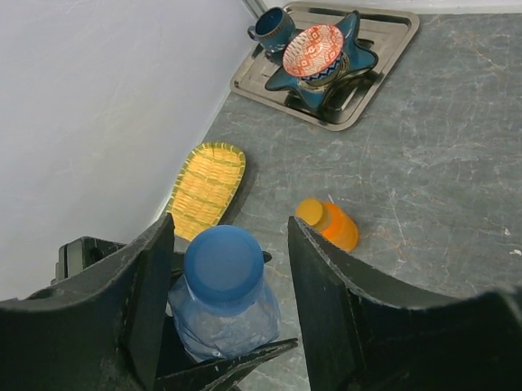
Operator: Suppose a light puff of air blows the blue cap at (224, 257) slightly toward the camera's right. Do the blue cap at (224, 257) and the orange bottle at (329, 219) end up further apart or closer together?
[A] further apart
[B] closer together
Robot: [B] closer together
Operator: Is it correct to say that the blue cap at (224, 257) sits farther from the camera than the orange bottle at (329, 219)?
[A] no
[B] yes
Robot: [A] no
Operator: Scanning the picture right to left like Arabic text, which would you reach first, the orange bottle at (329, 219) or the blue cap at (224, 257)?
[A] the orange bottle
[B] the blue cap
Robot: [A] the orange bottle
